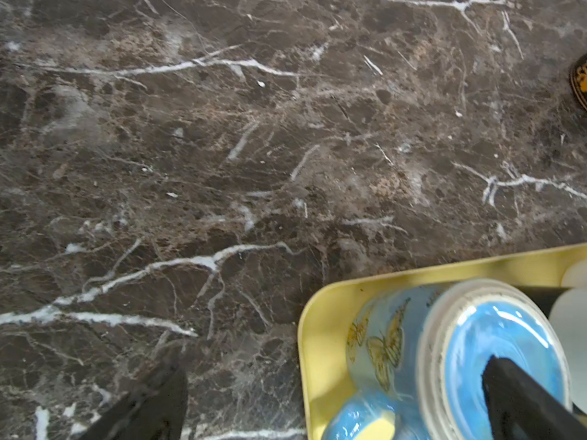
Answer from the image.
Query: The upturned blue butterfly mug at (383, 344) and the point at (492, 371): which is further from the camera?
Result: upturned blue butterfly mug at (383, 344)
